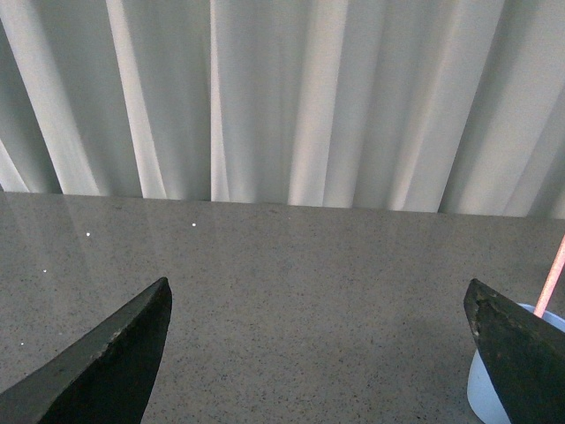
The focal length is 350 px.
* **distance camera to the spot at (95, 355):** 68 millimeters
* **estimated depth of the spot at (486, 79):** 546 millimeters
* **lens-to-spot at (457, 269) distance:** 528 millimeters
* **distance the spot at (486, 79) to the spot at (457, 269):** 300 millimeters
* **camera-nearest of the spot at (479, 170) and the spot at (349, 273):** the spot at (349, 273)
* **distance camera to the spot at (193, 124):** 633 millimeters
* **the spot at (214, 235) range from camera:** 590 millimeters
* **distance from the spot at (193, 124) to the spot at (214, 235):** 207 millimeters
